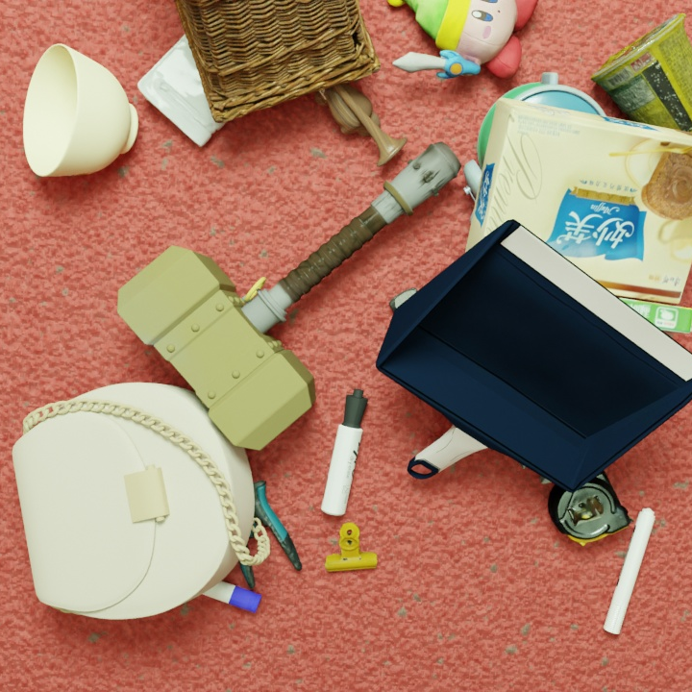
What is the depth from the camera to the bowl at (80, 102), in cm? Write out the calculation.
Edges: (63, 43), (63, 176)
Real size across the line of sight ≈ 12.3 cm
Size in pixels = 176 - 43 = 133 px
Focal length ≈ 880 px
Depth = focal length * real size / size in pixels = 880 * 12.3 / 133 = 81.4 cm
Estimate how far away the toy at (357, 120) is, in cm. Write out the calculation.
Edges: (324, 88), (390, 160)
Real size across the line of sight ≈ 9.4 cm
Size in pixels = sqrt((390 - 324)^2 + (160 - 88)^2) = 98 px
Depth = focal length * real size / size in pixels = 880 * 9.4 / 98 = 84.4 cm
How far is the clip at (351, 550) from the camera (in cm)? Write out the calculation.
Edges: (325, 560), (377, 560)
Real size across the line of sight ≈ 5.3 cm
Size in pixels = 377 - 325 = 52 px
Depth = focal length * real size / size in pixels = 880 * 5.3 / 52 = 89.7 cm
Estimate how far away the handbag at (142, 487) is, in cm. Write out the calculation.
Edges: (19, 503), (255, 503)
Real size across the line of sight ≈ 22.2 cm
Size in pixels = 255 - 19 = 236 px
Depth = focal length * real size / size in pixels = 880 * 22.2 / 236 = 82.8 cm
